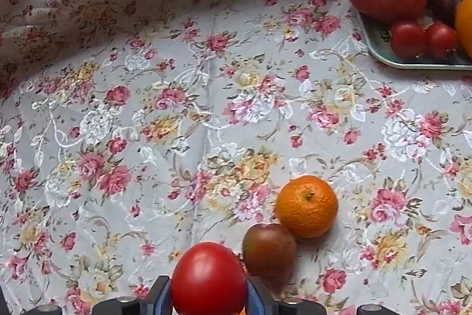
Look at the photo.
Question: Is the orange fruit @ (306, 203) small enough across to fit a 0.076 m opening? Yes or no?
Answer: yes

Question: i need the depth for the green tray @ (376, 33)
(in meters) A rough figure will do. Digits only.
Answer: 0.27

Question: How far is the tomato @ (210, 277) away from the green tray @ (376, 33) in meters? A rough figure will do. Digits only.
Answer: 0.28

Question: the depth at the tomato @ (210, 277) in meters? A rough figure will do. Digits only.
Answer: 0.12

